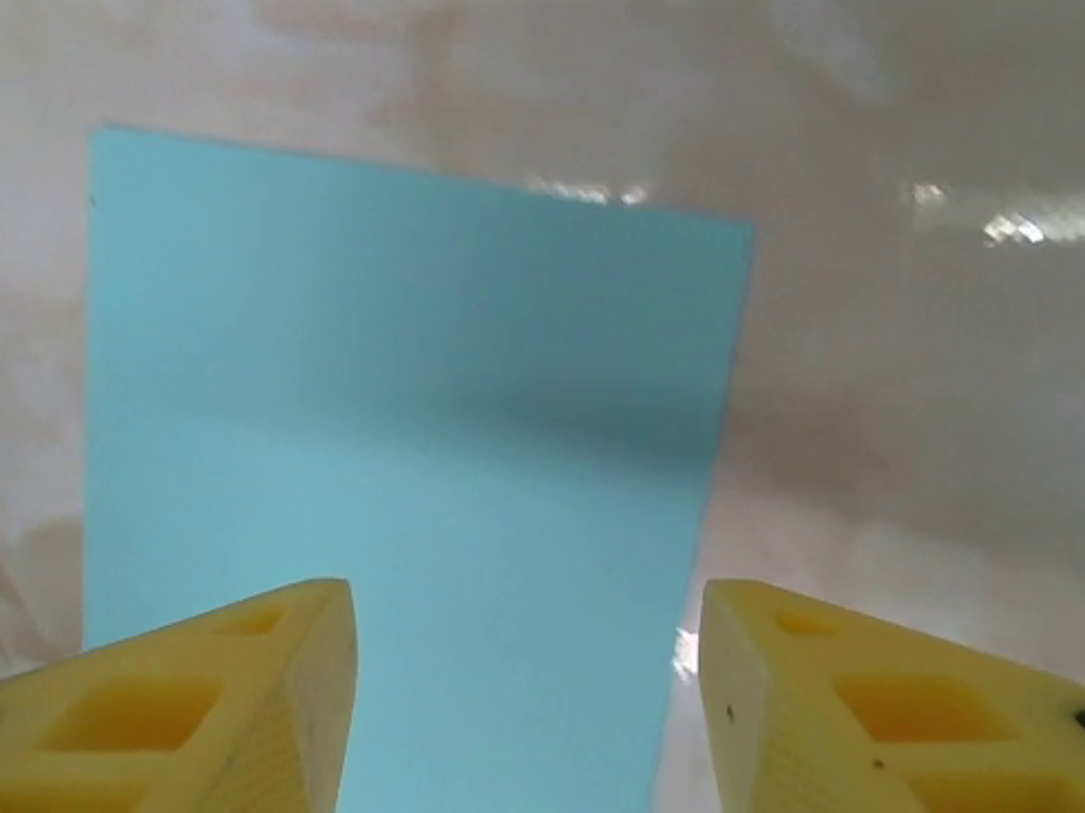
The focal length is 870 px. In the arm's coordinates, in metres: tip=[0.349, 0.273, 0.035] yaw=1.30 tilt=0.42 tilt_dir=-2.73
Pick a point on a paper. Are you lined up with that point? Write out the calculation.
Paper: at (432, 392)
Where the gripper would land: (579, 528)
Gap right in the image ≈ -0.020 m
Gap up in the image ≈ 0.017 m
Image right, in the arm's axes = (cos(yaw), sin(yaw)) = (cos(1.30), sin(1.30)) = (0.267, 0.964)
Image up, in the arm's axes = (-sin(yaw), cos(yaw)) = (-0.964, 0.267)
Move = gap right · image right + gap up · image up = -0.020 · (0.267, 0.964) + 0.017 · (-0.964, 0.267) = (-0.022, -0.015) m
Target = tip + move = (0.349, 0.273) + (-0.022, -0.015) = (0.327, 0.258) m
Length of the move = √((-0.022)² + (-0.015)²) = 0.027 m
Lined up (within 0.02 m)? 0.027 ≥ 0.02, so no
